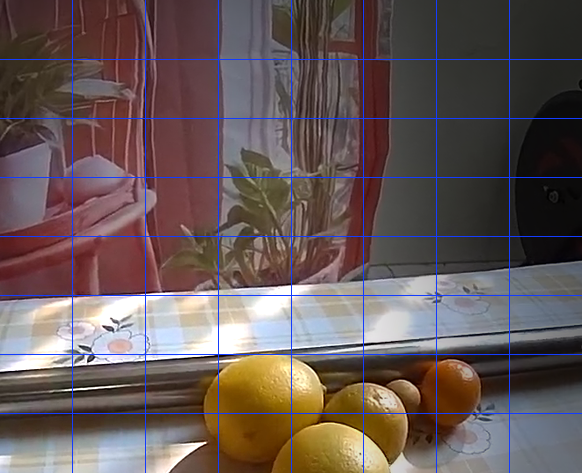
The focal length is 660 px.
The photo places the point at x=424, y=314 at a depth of 47.8 cm.
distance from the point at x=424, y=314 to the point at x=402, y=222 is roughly 108.9 cm
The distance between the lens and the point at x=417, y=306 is 48.9 cm.
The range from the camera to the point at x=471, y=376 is 35.7 cm.
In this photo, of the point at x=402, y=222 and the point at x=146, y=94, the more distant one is the point at x=402, y=222.
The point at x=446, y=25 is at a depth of 141.5 cm.
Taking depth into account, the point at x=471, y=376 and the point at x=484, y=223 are 130.1 cm apart.
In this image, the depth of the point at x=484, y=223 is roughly 159.5 cm.
